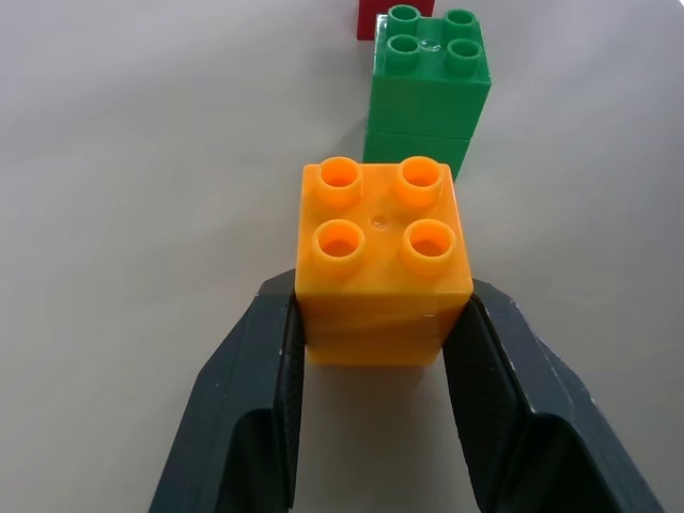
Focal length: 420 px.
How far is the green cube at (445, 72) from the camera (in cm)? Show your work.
Actual span ≈ 3.1 cm
Endpoints: (374, 67), (490, 76)
Span in pixels = √((490 − 374)² + (76 − 67)²) = 116 px
Depth = focal length × actual span ÷ span in pixels = 420 × 3.1 ÷ 116 = 11.2 cm
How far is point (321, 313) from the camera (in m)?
0.081
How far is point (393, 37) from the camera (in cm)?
11.3
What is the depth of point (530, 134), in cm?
14.7
